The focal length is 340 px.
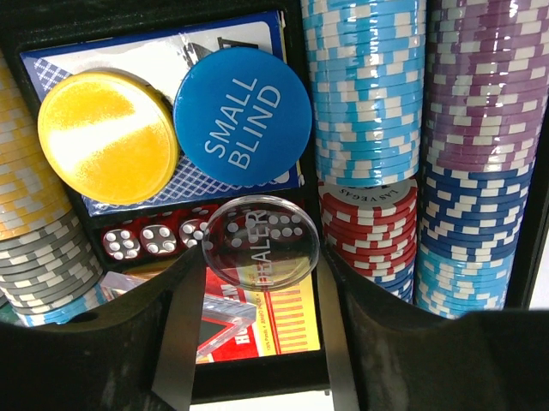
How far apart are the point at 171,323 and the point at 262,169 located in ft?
0.21

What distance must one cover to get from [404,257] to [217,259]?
78mm

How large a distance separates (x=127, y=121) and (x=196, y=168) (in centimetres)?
3.0

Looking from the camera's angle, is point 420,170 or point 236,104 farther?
point 420,170

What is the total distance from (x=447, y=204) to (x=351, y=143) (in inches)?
1.97

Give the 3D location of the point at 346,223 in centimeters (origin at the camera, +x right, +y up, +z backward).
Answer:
(2.7, -0.6, -13.1)

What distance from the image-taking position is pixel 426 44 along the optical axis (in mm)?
118

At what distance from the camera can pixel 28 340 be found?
0.143ft

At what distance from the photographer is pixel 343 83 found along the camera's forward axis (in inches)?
4.21

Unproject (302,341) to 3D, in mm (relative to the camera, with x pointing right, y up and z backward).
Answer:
(14, -72, -179)

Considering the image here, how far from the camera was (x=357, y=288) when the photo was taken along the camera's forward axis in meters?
0.09

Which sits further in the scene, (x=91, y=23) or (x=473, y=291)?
(x=473, y=291)

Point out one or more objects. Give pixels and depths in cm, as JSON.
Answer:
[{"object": "yellow disc", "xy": [108, 137], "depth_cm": 12.2}, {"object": "blue deck", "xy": [87, 53], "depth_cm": 11.4}, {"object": "red card deck", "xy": [274, 321], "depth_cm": 17.2}]

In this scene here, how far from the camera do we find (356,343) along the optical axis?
84mm

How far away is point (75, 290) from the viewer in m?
0.14

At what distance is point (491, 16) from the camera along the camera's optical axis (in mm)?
99

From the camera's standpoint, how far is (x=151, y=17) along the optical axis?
0.359 feet

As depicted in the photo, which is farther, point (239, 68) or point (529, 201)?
point (529, 201)
